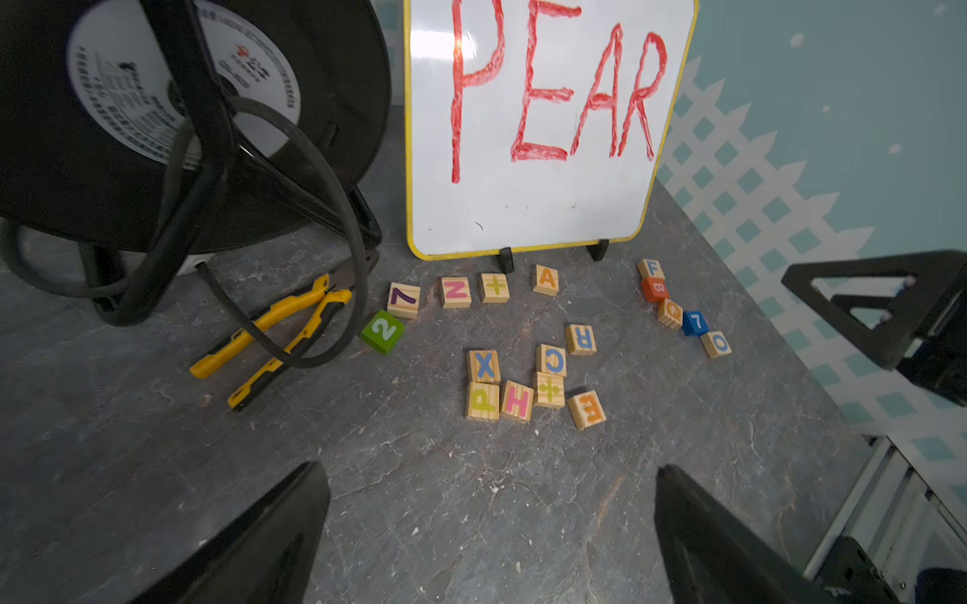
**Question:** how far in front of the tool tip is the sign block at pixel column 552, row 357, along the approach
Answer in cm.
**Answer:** 23.1

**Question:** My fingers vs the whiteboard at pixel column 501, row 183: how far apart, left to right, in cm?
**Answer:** 1.5 right

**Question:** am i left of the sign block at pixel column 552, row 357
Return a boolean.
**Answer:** True

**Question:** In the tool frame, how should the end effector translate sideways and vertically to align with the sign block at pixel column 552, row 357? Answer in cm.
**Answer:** 6.9 right, then 13.2 down

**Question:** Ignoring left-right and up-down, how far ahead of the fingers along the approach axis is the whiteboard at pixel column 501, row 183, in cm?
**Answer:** 31.0

